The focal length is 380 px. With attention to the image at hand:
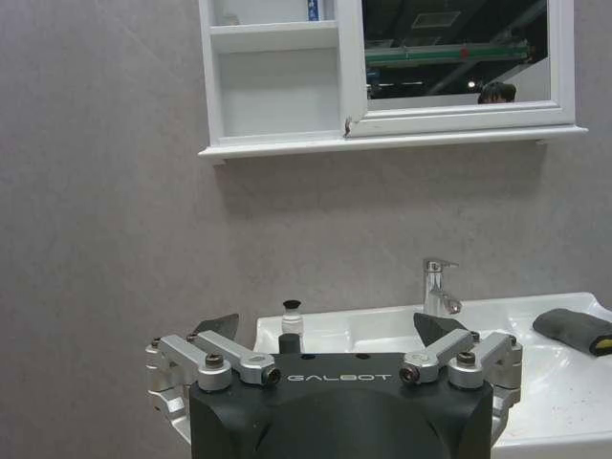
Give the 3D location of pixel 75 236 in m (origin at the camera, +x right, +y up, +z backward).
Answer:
(-0.455, -0.004, -0.726)

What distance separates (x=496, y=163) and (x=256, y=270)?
20.54 inches

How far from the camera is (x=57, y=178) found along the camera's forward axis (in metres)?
0.719

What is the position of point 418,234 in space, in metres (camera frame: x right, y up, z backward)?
(0.220, -0.001, -0.751)

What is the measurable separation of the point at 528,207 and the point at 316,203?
42.7 cm

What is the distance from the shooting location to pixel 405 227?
0.750 metres

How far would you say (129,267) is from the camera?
2.401 ft

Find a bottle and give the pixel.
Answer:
[291, 320]

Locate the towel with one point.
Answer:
[574,330]

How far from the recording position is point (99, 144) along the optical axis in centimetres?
71.4

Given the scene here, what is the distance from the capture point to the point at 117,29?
70.0 centimetres

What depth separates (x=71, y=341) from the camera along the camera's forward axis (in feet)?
2.430

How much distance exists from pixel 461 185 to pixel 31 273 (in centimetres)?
86.8

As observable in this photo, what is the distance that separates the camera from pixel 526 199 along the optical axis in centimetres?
74.9

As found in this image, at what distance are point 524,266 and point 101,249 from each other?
0.843 meters

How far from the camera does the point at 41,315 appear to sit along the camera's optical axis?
0.736 meters
